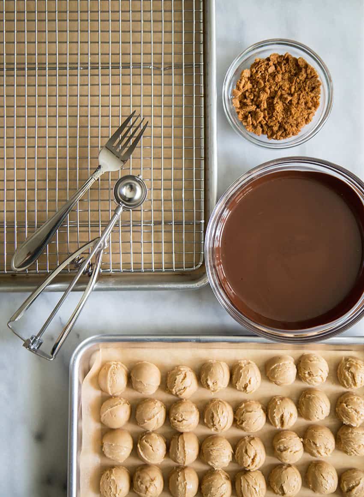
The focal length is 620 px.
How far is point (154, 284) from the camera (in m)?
0.561
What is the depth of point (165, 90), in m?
0.572
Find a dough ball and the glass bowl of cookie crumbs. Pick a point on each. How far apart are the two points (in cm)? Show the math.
Dough ball: at (183, 415), depth ~ 56.3 cm
Glass bowl of cookie crumbs: at (278, 93), depth ~ 55.2 cm
Gap across the image ~ 30.1 cm
Depth gap = 56.3 - 55.2 = 1.1 cm
Distance = sqrt(gap across the image**2 + depth gap**2) = sqrt(30.1**2 + 1.1**2) = 30.1 cm
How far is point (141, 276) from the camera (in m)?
0.573
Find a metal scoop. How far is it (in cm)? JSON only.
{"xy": [96, 246], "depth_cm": 53.2}
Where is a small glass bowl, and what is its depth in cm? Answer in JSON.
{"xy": [263, 54], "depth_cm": 57.9}
